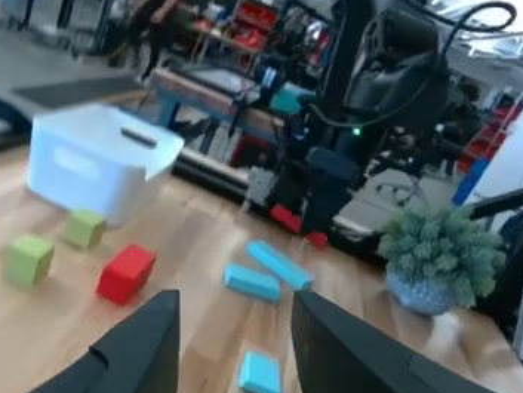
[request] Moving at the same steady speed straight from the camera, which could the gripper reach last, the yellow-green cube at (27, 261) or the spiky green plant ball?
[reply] the spiky green plant ball
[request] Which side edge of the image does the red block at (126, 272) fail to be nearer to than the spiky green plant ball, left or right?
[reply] right
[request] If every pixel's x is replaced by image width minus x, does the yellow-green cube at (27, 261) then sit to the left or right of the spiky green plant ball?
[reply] right
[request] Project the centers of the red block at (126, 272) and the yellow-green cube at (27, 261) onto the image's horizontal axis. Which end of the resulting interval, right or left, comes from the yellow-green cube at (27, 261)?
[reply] left
